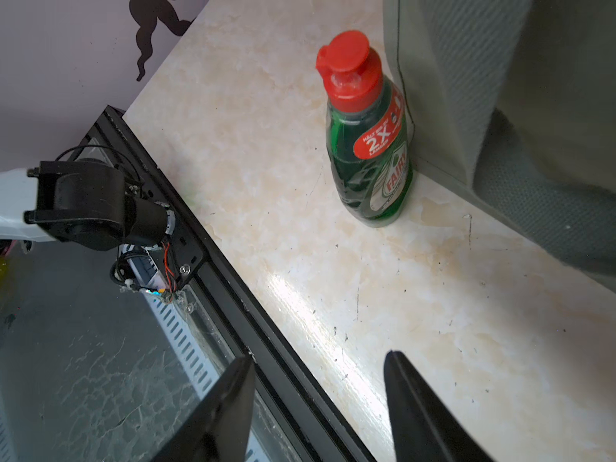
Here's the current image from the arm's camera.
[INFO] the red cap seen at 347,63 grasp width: 0.03 m
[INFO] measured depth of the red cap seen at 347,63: 0.12 m
